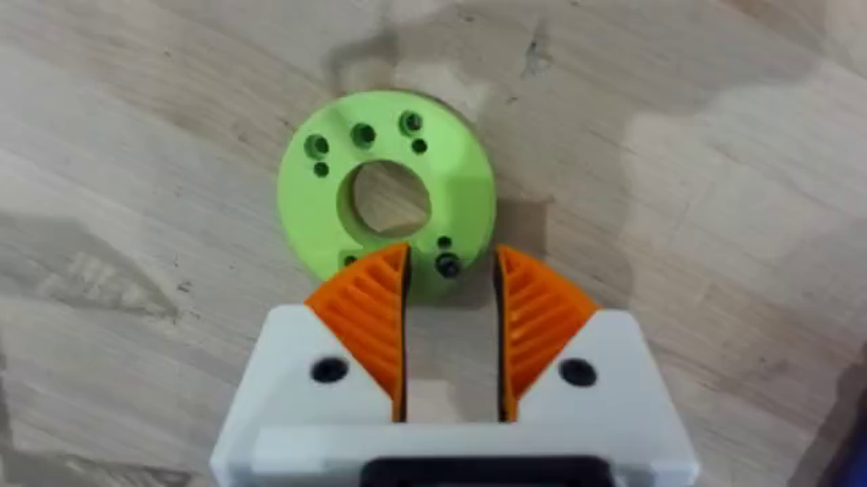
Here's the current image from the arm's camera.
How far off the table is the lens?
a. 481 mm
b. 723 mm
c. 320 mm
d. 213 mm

d.

